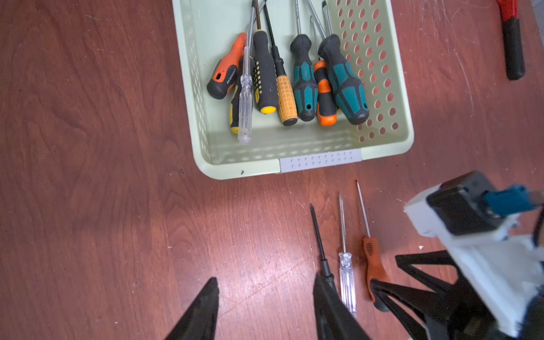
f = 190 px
Q1. In the picture from the camera on the wrist, what's the up/down difference between the light green bin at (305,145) and the gripper's direction line? Answer in a sentence.
A1. From the hand camera's perspective, the light green bin is offset from the gripper centerline by 0.3 cm up.

Q2. need to line up on the long-shafted screwdriver at (305,87), how much each way
Answer in a sentence.
A2. Aligning the claw with the long-shafted screwdriver at (305,87) in the end effector's frame takes 4.4 cm right and 6.9 cm up.

Q3. Please tell me the depth of the long-shafted screwdriver at (305,87) as seen from the camera. Answer in a sentence.
A3. As far as I can tell, the long-shafted screwdriver at (305,87) is 23.1 cm from the camera.

Q4. Guess how far the light green bin is from the lens. Answer in a sentence.
A4. Relative to the camera, the light green bin sits at a depth of 25.3 cm.

Q5. In order to align with the light green bin, should the arm translate left or right? Answer in a sentence.
A5. With the gripper as reference, the light green bin sits to the right.

